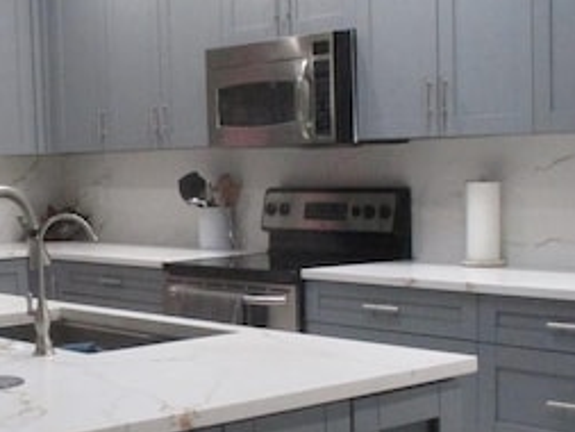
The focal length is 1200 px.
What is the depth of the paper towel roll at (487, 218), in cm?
411.7
